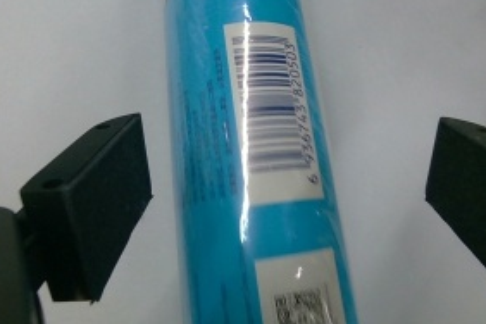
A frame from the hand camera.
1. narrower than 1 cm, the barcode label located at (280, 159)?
nope
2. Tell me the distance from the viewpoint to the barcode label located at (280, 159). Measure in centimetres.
That's 11.4 cm.
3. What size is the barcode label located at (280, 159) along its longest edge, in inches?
Approximately 2.4 in.
